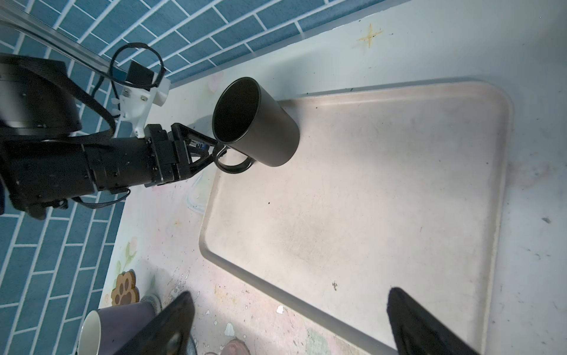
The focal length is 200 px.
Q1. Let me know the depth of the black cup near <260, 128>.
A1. 237 millimetres.

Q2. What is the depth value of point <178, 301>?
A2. 84 millimetres.

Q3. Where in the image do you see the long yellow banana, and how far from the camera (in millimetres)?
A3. Not in this picture.

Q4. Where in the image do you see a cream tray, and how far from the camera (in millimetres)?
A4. <367, 199>, 238 millimetres

